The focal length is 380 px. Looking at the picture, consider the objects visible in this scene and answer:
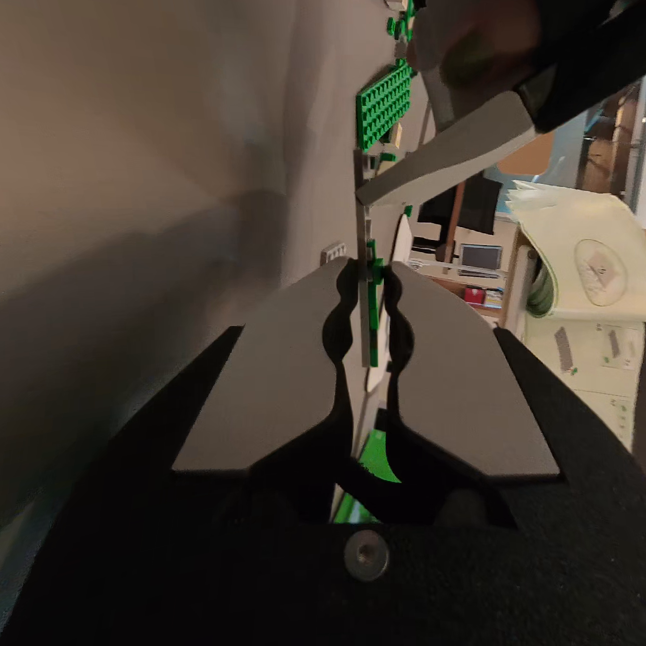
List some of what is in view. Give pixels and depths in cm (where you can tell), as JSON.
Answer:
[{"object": "plate", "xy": [365, 305]}, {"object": "open booklet", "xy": [594, 280], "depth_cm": 39.3}]

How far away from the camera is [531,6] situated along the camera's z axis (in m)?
0.082

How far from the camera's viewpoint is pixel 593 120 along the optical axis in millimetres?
3839

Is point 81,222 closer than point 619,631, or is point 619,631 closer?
point 619,631

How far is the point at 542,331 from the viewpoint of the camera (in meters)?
0.444

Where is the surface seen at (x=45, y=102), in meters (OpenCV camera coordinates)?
(-0.043, -0.036, 0.064)

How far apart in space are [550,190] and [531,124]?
459mm

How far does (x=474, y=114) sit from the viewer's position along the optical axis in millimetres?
95

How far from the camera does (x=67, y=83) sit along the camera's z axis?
0.066 meters

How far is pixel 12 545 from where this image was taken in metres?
0.080

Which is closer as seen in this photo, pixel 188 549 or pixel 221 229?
pixel 188 549

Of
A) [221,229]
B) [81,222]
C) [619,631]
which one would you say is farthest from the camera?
[221,229]

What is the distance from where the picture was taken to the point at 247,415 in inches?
3.01

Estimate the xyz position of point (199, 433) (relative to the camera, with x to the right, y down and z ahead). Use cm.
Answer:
(-2.2, 1.9, 7.4)

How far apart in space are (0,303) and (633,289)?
54.9 cm

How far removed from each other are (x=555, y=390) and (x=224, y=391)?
0.068 meters

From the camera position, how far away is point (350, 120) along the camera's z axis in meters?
0.200

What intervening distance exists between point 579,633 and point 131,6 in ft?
0.388
